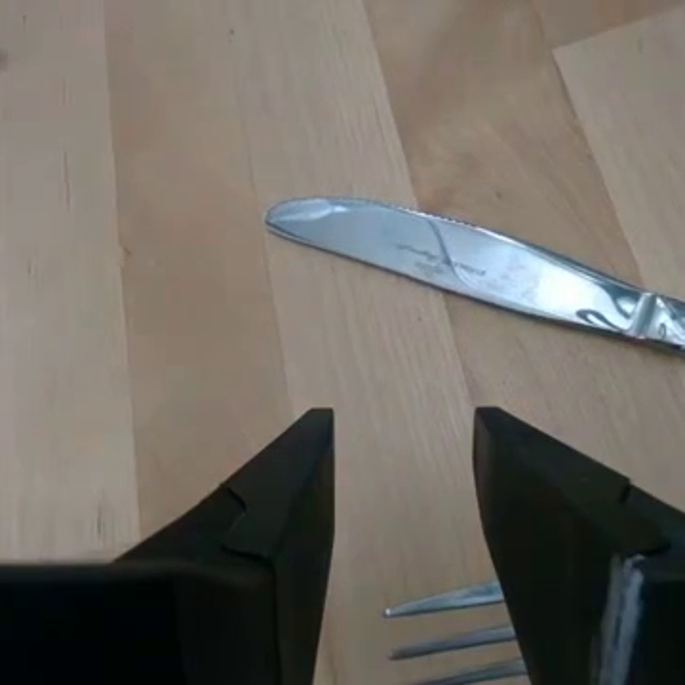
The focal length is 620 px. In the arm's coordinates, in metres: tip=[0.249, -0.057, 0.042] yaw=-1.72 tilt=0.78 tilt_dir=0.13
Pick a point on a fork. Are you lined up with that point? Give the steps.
Fork: at (470, 602)
Spot straight below the gripper: (436, 482)
Gap right in the picture ≈ 0.006 m
Gap up in the picture ≈ -0.026 m
Picture right, in the arm's axes = (cos(yaw), sin(yaw)) = (cos(-1.72), sin(-1.72)) = (-0.149, -0.989)
Picture up, in the arm's axes = (-sin(yaw), cos(yaw)) = (0.989, -0.149)
Move = gap right × picture right + gap up × picture up = 0.006 × (-0.149, -0.989) + (-0.026) × (0.989, -0.149) = (-0.027, -0.002) m
New position = tip + move = (0.249, -0.057) + (-0.027, -0.002) = (0.222, -0.059) m
Length of the move = √((-0.027)² + (-0.002)²) = 0.027 m
Lined up (within 0.02 m)? 0.027 ≥ 0.02, so no
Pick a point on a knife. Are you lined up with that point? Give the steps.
Knife: at (539, 276)
Spot straight below the gripper: (436, 482)
Gap right in the picture ≈ 0.028 m
Gap up in the picture ≈ 0.049 m
Picture right, in the arm's axes = (cos(yaw), sin(yaw)) = (cos(-1.72), sin(-1.72)) = (-0.149, -0.989)
Picture up, in the arm's axes = (-sin(yaw), cos(yaw)) = (0.989, -0.149)
Move = gap right × picture right + gap up × picture up = 0.028 × (-0.149, -0.989) + 0.049 × (0.989, -0.149) = (0.044, -0.035) m
New position = tip + move = (0.249, -0.057) + (0.044, -0.035) = (0.293, -0.092) m
Length of the move = √(0.044² + (-0.035)²) = 0.056 m
Lined up (within 0.02 m)? 0.056 ≥ 0.02, so no
